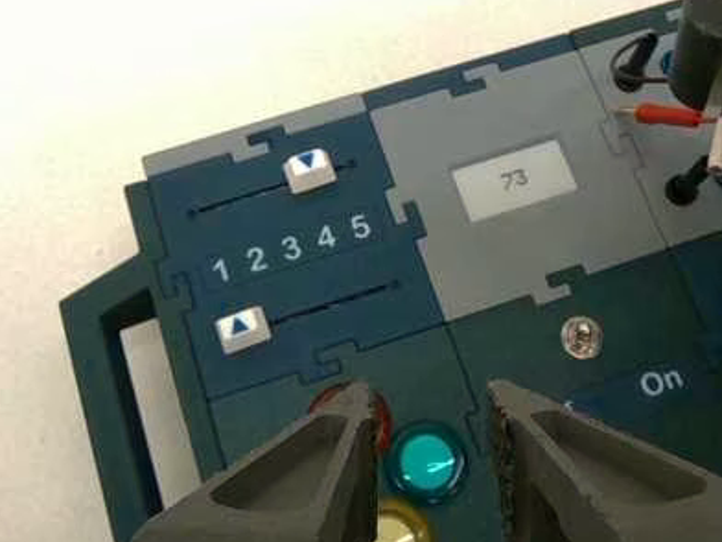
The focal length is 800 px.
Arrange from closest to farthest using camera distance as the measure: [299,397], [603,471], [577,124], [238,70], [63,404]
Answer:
[603,471]
[299,397]
[577,124]
[63,404]
[238,70]

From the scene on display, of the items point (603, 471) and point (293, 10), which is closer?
point (603, 471)

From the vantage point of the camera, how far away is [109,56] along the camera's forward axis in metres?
0.458

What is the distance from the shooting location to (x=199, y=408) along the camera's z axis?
316mm

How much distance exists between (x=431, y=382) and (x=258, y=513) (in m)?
0.235

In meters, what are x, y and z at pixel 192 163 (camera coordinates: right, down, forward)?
(-0.072, -0.046, 0.346)

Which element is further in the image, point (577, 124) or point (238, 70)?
point (238, 70)

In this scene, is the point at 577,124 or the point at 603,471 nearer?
the point at 603,471

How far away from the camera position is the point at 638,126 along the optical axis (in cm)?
34.7

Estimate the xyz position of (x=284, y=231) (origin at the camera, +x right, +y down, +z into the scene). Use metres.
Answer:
(-0.032, -0.017, 0.336)

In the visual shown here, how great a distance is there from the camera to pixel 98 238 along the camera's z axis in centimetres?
42.8

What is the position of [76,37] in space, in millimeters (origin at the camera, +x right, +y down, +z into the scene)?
(-163, -134, 462)

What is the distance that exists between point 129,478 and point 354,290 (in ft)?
0.374

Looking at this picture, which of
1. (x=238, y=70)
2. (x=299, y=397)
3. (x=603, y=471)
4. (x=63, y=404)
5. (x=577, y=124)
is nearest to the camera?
(x=603, y=471)

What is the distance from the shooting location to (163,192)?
0.342m

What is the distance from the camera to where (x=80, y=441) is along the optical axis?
39.8 cm

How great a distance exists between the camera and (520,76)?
35.5 cm

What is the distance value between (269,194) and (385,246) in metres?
0.054

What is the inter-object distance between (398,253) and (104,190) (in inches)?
7.44

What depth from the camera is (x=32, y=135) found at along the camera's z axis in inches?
17.53

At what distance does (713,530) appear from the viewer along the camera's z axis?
79 millimetres

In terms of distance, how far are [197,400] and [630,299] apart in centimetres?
18.0
